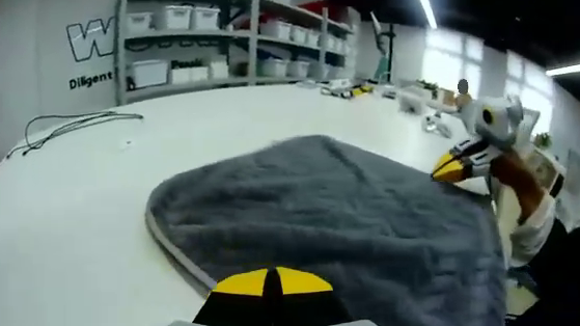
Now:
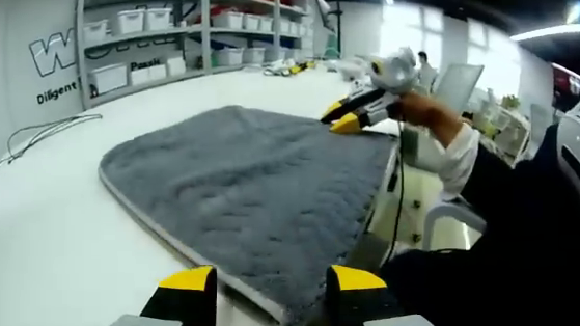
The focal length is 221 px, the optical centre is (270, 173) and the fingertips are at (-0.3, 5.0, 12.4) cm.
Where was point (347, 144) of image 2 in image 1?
[466, 210]
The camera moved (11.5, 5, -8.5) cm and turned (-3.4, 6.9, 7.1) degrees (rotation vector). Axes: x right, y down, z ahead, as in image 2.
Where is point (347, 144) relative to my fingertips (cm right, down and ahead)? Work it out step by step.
In image 1: (466, 210)
Lens distortion: too large to triangulate
Depth by eye ~ 30.8 cm
Right of the camera ~ 11.2 cm
Down from the camera ~ -4.2 cm
Offset = (right, down, depth) - fingertips = (11.2, -4.2, 30.8) - (-0.3, 5.0, 12.4) = (11.5, -9.2, 18.4) cm
Between the fingers? no
